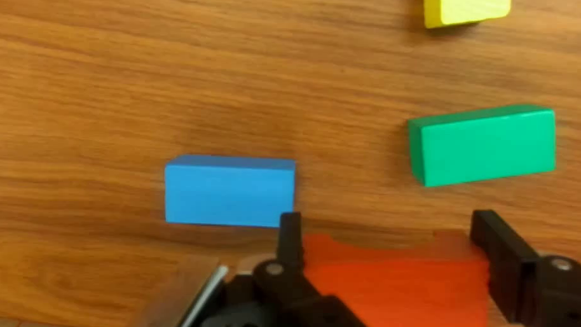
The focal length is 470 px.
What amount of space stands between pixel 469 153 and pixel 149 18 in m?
0.165

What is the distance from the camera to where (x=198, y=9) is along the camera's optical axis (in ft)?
0.760

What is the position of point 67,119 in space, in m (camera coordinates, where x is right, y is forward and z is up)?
(-0.114, 0.247, 0.022)

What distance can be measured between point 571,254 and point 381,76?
14.5cm

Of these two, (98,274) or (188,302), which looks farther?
(98,274)

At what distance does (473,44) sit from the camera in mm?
228

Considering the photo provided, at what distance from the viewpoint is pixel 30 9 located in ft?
0.773

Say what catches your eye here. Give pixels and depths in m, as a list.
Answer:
- green block [488,144]: 0.211 m
- orange block [405,297]: 0.146 m
- blue block [230,192]: 0.217 m

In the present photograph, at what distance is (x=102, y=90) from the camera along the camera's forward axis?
24.3 cm

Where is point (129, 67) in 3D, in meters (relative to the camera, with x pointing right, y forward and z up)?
(-0.080, 0.240, 0.047)

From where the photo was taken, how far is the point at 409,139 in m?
0.240

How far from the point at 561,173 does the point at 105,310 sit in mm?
262

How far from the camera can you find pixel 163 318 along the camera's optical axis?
0.100 metres

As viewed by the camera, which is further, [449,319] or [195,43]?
[195,43]

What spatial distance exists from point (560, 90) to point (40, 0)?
259 mm

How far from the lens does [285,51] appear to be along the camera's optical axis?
234 millimetres

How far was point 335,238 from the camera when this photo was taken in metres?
0.253

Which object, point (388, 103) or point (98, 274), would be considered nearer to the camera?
point (388, 103)
